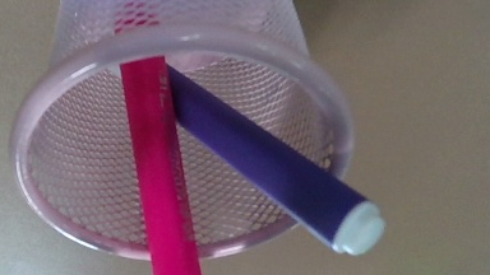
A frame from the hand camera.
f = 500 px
> What width must the gripper clear to close on the purple pen at pixel (271, 159)? Roughly is fine.
1 centimetre
> Hey, which is nearer the camera, the magenta pen at pixel (163, 197) or the purple pen at pixel (271, 159)?
the purple pen
> Find the distance between the magenta pen at pixel (163, 197) and the purple pen at pixel (271, 159). Roughly is fine.
3 centimetres
